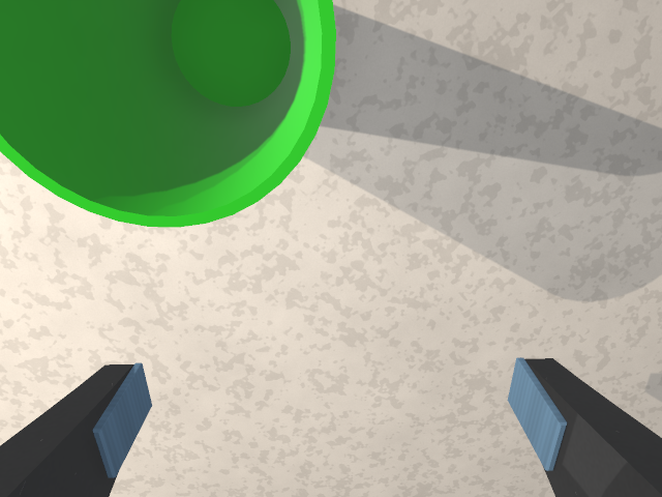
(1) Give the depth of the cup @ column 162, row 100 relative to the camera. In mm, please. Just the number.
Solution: 163
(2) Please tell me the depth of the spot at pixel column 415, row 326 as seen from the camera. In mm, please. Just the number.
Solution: 262
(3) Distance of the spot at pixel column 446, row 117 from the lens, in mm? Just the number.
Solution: 207
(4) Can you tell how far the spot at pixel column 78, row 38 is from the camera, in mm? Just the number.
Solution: 125
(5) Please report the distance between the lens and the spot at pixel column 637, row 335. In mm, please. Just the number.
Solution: 271
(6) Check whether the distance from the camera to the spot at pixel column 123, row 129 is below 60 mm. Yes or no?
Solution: No.
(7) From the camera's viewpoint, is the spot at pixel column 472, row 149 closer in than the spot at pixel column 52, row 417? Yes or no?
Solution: No.
